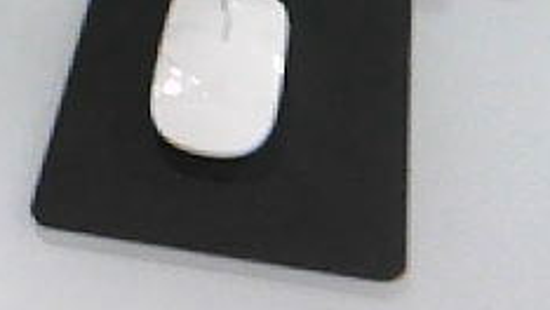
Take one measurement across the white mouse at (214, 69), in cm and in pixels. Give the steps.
True span ≈ 5.9 cm
Endpoints: (156, 58), (283, 84)
Span in the image = √((283 - 156)² + (84 - 58)²) = 130 px
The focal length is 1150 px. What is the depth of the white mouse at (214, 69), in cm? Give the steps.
Distance from the camera = focal length · true span / span in the image = 1150 · 5.9 / 130 = 52.2 cm
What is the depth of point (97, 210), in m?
0.501
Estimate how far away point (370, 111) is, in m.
0.551
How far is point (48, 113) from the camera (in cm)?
53.8
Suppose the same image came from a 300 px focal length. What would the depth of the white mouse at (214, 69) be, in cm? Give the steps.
Distance from the camera = focal length · true span / span in the image = 300 · 5.9 / 130 = 13.6 cm
